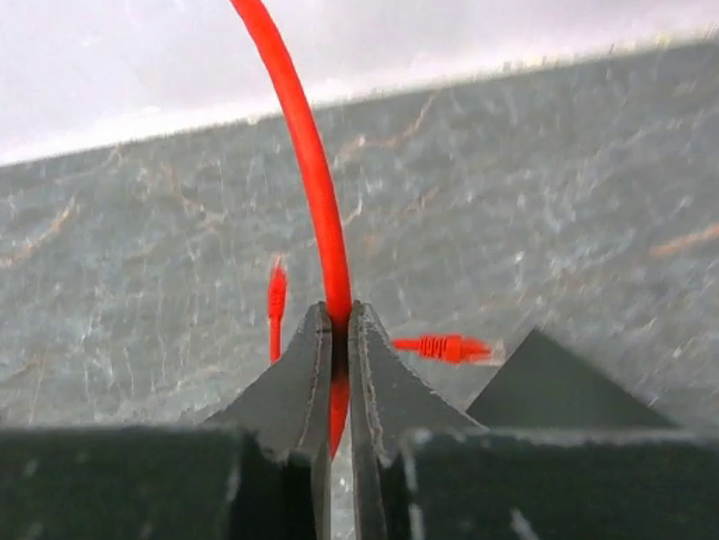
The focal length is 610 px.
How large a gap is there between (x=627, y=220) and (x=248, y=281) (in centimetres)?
26.5

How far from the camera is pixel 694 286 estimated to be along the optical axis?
35.8cm

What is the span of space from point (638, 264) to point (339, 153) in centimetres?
23.3

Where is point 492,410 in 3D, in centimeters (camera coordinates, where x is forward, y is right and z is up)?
(33.7, 7.3, -7.7)

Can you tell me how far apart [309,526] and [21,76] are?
573mm

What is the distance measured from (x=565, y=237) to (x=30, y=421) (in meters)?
0.41

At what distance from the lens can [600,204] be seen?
1.307ft

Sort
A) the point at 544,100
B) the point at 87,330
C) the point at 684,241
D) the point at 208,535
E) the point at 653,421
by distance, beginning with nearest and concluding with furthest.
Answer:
1. the point at 208,535
2. the point at 653,421
3. the point at 684,241
4. the point at 544,100
5. the point at 87,330

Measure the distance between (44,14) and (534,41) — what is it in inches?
14.95

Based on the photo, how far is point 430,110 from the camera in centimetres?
47.4

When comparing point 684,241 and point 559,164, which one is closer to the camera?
point 684,241

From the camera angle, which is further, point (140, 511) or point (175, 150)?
point (175, 150)

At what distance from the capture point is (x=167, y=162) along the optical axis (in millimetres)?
535

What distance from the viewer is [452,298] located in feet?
1.31

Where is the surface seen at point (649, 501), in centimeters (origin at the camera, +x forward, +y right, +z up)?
(3.2, 1.5, -1.2)

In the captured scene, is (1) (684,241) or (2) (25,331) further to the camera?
(2) (25,331)

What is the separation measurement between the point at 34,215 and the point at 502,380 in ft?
1.49

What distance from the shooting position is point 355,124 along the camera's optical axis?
491 millimetres

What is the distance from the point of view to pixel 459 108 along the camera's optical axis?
466 millimetres

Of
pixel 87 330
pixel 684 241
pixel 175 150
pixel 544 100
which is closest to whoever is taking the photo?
pixel 684 241

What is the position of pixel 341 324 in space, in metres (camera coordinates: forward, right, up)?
(0.129, -0.004, -0.011)

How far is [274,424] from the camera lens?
0.08 metres

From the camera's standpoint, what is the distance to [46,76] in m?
0.51
